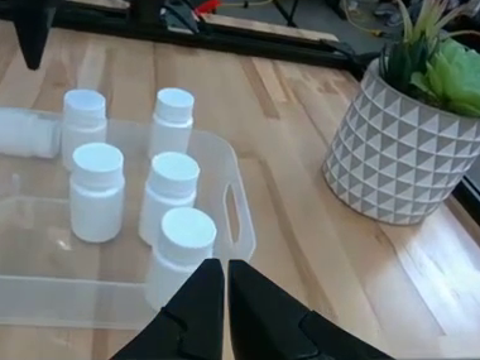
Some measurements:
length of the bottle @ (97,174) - 8 cm
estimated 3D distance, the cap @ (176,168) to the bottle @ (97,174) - 6 cm
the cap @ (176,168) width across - 4 cm
